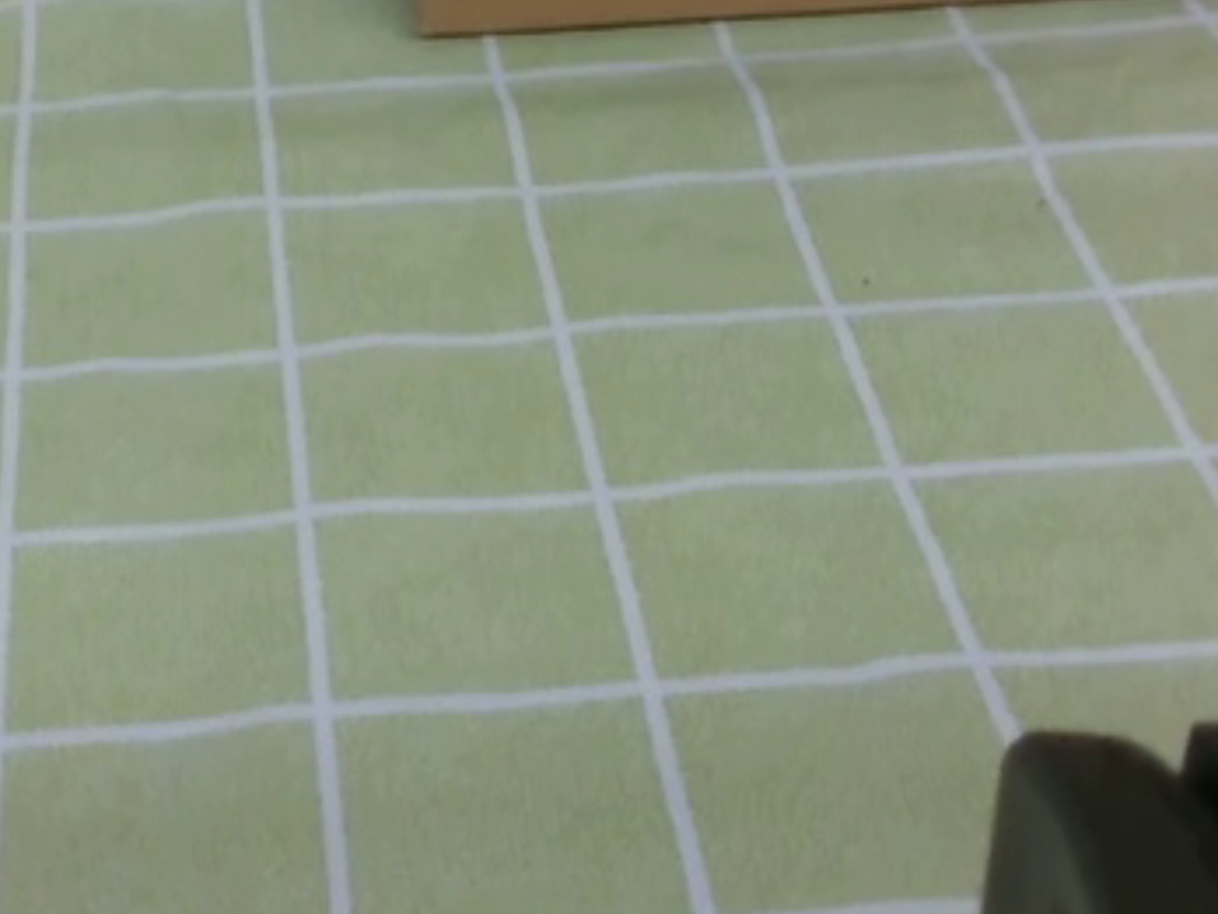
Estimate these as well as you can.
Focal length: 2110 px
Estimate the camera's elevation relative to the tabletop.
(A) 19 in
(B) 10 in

B

